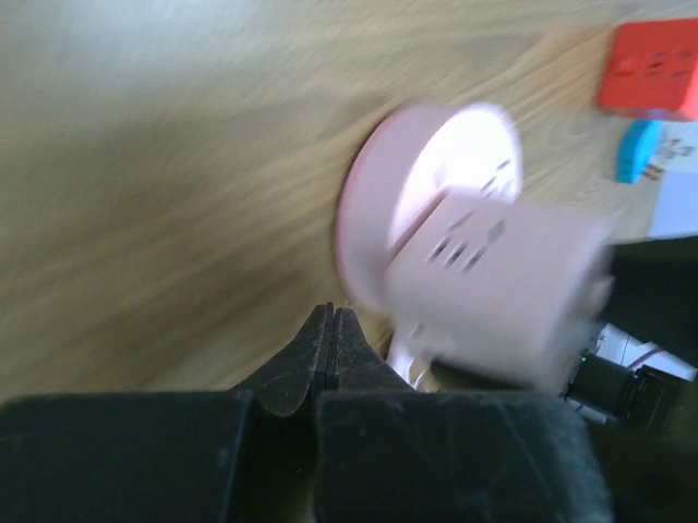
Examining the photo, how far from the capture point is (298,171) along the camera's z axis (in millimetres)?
153

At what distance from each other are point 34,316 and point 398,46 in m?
0.154

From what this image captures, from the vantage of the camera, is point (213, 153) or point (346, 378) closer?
point (346, 378)

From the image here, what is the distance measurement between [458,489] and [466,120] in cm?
15.6

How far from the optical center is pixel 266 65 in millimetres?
132

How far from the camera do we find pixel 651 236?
0.662 metres

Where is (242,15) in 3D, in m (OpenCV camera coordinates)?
(-0.032, -0.073, 0.122)

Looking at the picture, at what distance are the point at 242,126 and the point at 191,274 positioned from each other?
0.161 ft

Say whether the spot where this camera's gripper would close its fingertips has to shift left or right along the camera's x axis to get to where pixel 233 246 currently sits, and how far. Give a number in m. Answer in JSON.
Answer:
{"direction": "left", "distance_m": 0.034}

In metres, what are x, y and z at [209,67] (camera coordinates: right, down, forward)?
(-0.040, -0.057, 0.120)

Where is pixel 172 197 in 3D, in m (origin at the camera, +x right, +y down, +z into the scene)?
(-0.052, -0.020, 0.124)

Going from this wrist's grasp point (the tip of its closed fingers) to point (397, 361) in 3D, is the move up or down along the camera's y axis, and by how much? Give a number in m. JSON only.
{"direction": "down", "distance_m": 0.032}

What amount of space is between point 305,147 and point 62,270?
0.084m

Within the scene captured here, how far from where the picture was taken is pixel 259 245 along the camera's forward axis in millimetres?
150

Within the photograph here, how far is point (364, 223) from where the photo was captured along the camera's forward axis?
159mm

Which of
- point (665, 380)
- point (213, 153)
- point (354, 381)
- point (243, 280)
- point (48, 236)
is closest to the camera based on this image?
point (354, 381)

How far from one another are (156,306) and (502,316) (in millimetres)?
103

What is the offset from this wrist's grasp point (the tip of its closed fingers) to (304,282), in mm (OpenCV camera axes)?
(-13, -10, 22)

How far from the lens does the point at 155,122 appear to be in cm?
11.4

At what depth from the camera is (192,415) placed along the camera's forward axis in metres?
0.033

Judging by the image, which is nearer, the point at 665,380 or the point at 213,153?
the point at 213,153

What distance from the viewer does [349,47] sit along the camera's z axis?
5.97 inches

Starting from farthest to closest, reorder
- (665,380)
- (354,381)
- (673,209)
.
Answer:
1. (673,209)
2. (665,380)
3. (354,381)

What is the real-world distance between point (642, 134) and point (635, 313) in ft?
1.072

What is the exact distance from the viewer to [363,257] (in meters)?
0.165

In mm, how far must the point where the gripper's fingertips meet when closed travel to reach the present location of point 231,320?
37
